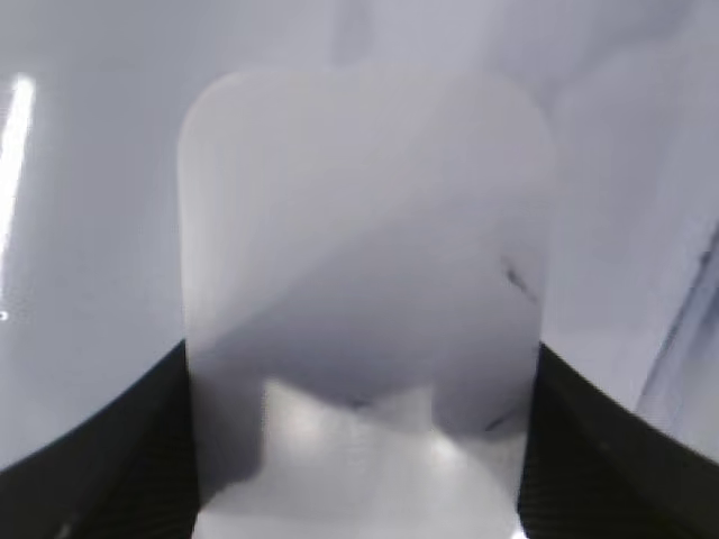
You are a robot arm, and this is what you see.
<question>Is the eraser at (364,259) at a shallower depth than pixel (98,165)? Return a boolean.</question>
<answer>True</answer>
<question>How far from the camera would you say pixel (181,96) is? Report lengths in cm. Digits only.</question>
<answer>19.3</answer>
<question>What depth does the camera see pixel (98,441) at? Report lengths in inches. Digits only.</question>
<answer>3.0</answer>
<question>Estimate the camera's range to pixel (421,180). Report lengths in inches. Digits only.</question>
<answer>3.5</answer>
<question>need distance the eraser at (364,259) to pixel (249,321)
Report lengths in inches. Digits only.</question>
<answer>0.9</answer>
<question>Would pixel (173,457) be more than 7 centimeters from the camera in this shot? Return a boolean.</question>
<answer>True</answer>
